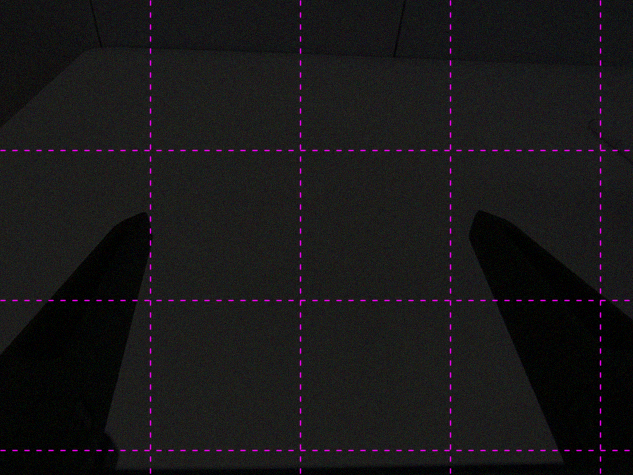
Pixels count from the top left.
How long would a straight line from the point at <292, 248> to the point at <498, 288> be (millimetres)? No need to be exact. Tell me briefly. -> Roughly 197 mm in a straight line.
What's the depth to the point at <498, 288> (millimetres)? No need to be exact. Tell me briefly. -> Somewhere near 110 mm.
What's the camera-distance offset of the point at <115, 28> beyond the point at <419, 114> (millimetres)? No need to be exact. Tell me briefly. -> I'd say 92 mm.
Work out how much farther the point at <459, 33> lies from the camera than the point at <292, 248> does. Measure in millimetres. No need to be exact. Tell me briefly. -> Depth difference is 327 mm.
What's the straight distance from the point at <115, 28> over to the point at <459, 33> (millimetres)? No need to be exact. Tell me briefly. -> About 489 mm apart.
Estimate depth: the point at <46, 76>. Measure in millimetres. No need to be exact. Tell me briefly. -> Roughly 603 mm.
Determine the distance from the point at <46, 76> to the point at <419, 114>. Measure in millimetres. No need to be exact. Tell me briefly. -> It's about 538 mm.
